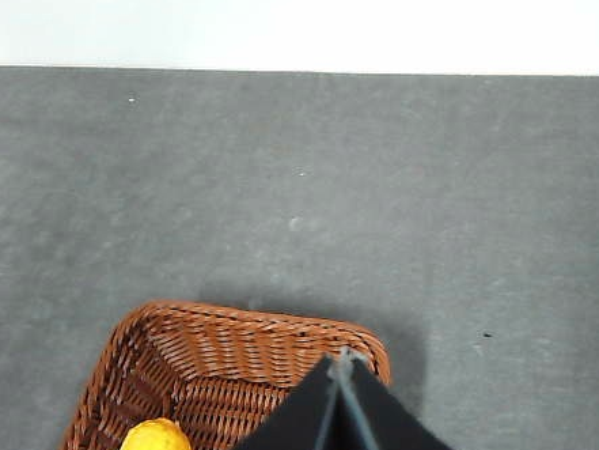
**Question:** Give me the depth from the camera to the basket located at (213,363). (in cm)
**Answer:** The camera is 44.7 centimetres from the basket located at (213,363).

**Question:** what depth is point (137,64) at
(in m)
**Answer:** The camera is 0.693 metres from point (137,64).

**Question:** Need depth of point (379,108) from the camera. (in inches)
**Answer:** Close to 23.8 inches.

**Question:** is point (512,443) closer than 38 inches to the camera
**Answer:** Yes

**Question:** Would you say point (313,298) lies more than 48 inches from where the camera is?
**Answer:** No

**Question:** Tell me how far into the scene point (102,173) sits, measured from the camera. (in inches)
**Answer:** Looks like 23.9 inches.

